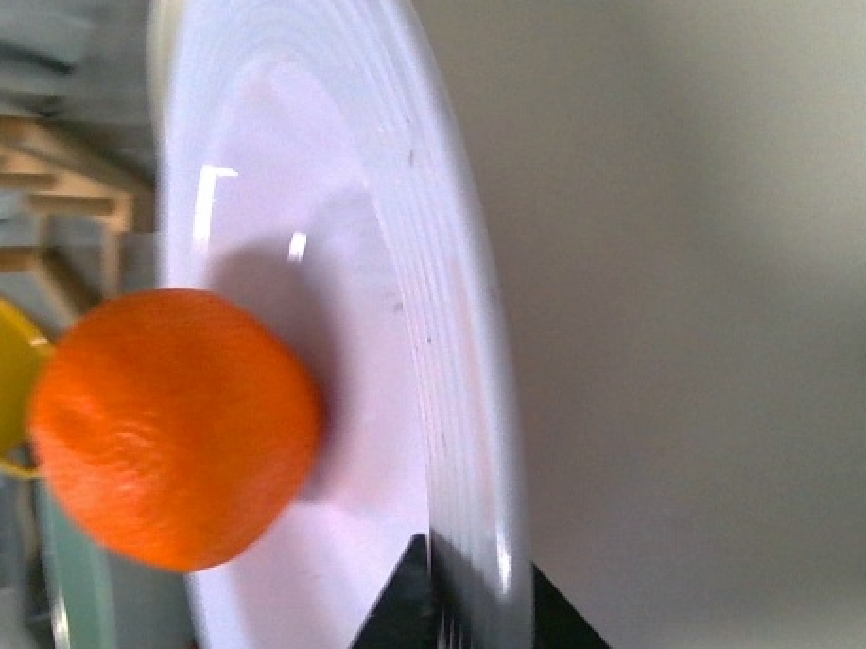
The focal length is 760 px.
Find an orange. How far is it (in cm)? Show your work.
Location: (176, 417)
Endpoints: (68, 331), (274, 518)
Size in the image = sqrt((274 - 68)^2 + (518 - 331)^2) = 278 px
True size: about 6.2 cm
Distance = focal length * true size / size in the image = 760 * 6.2 / 278 = 16.9 cm
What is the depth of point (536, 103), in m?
0.13
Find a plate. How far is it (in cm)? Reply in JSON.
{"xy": [318, 203], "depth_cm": 17.8}
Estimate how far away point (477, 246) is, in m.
0.07
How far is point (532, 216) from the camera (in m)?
0.14
